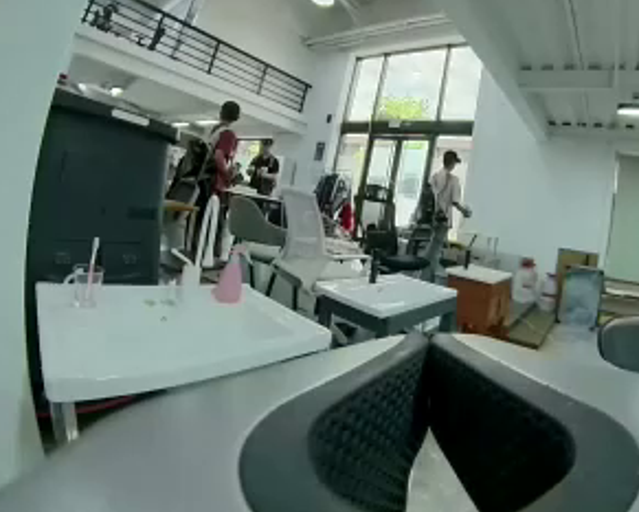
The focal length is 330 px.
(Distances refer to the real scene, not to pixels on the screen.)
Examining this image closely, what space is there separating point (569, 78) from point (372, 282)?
9.361 feet

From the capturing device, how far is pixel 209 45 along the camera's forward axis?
19.026ft

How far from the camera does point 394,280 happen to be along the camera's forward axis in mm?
1948

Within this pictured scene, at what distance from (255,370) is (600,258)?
4986 millimetres

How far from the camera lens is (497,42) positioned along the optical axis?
2.068 m

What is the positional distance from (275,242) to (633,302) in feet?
15.658

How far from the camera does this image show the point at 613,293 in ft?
11.683

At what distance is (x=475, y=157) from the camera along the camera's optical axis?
4902 mm

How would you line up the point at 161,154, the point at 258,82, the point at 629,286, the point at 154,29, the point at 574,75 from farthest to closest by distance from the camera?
the point at 258,82, the point at 154,29, the point at 629,286, the point at 574,75, the point at 161,154

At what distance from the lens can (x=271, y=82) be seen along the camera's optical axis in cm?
686.9

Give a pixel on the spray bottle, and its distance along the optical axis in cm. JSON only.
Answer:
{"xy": [229, 275], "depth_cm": 118.6}

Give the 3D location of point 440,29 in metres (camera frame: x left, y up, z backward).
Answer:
(-2.096, 4.271, -5.013)

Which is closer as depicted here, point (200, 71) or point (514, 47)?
point (514, 47)

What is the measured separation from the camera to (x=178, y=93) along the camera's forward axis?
19.503ft

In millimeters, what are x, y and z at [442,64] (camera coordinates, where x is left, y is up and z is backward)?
(-2274, 3742, -5454)

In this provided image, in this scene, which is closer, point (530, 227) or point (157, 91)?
point (530, 227)

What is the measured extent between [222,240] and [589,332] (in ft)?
14.299

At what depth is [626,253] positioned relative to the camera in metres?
3.478
